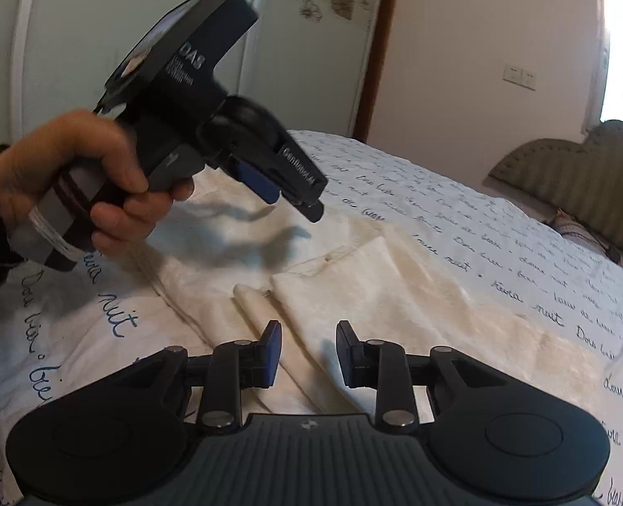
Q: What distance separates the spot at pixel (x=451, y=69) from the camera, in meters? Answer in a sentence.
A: The spot at pixel (x=451, y=69) has a depth from the camera of 1.248 m.
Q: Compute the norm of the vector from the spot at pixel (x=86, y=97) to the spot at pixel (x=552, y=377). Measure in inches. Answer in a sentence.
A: distance from the spot at pixel (x=86, y=97) to the spot at pixel (x=552, y=377) is roughly 41.5 in
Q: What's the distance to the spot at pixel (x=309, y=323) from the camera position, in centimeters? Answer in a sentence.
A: The spot at pixel (x=309, y=323) lies at roughly 15.7 cm from the camera.
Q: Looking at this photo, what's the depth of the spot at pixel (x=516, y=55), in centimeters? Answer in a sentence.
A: Measured from the camera, the spot at pixel (x=516, y=55) is 100.3 cm away.
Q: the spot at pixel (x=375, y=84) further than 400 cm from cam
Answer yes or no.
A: No.
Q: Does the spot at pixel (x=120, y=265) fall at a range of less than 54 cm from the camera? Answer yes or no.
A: Yes.
